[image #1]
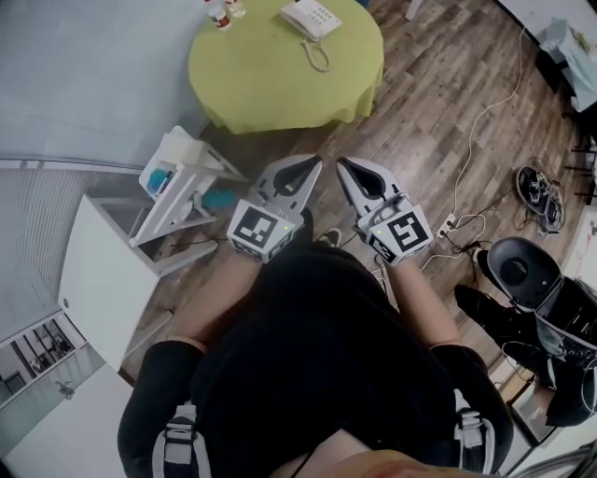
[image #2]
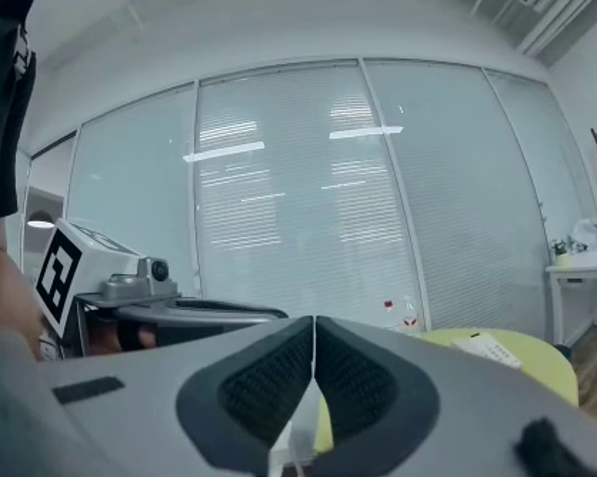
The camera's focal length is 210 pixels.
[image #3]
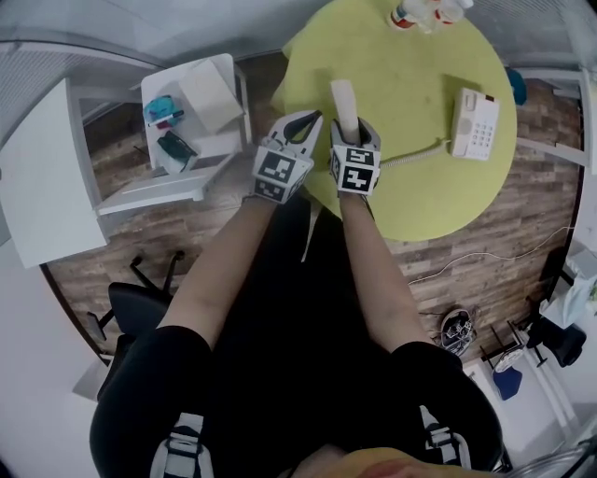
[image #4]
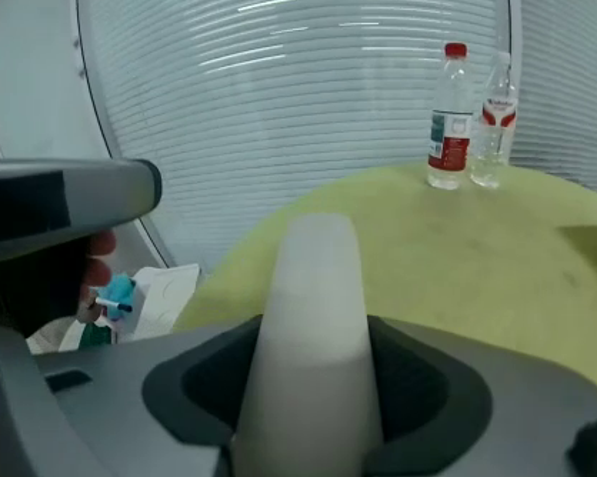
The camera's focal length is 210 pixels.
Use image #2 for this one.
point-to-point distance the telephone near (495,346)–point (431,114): 129.7 centimetres.
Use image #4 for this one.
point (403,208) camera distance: 29.1 centimetres.
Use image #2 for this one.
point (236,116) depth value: 113.2 centimetres.
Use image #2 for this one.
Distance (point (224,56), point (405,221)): 160.2 centimetres.
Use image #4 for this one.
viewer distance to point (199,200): 62.1 centimetres.
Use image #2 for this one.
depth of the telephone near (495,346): 53.9 centimetres.
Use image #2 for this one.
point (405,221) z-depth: 105.0 centimetres.
